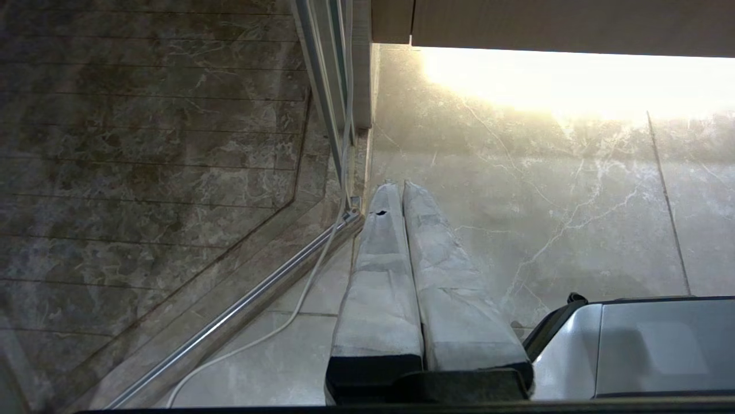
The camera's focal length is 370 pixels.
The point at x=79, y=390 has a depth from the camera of 49.7 cm.
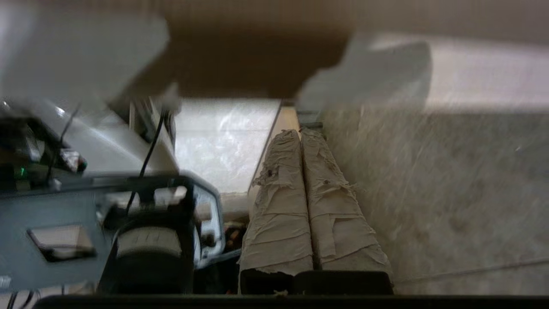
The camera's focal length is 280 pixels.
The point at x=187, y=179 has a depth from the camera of 28.7 cm.
